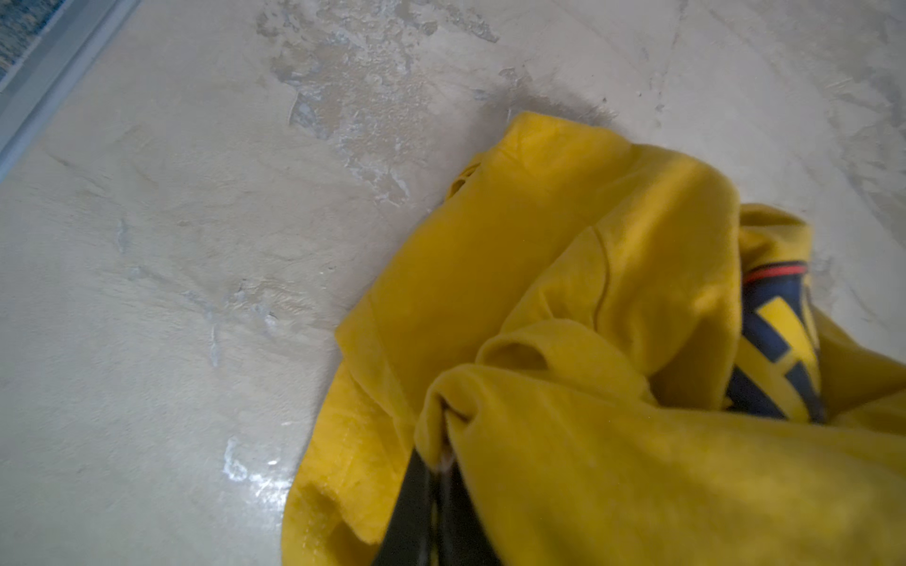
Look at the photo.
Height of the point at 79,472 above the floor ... 0.000 m
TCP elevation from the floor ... 0.068 m
